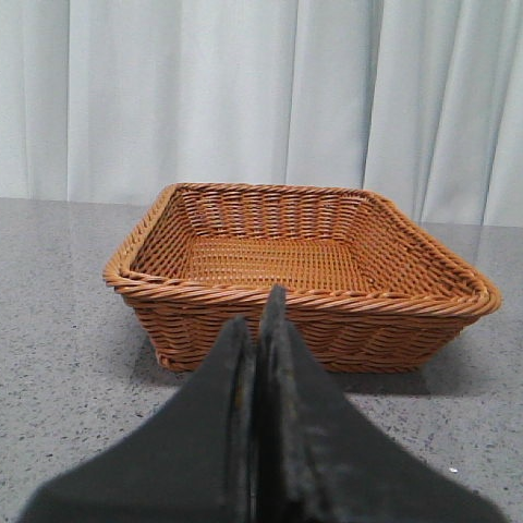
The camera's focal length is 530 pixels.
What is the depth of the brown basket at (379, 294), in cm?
33.2
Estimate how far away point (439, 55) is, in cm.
75.0
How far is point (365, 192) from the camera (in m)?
0.615
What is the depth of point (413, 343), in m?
0.330
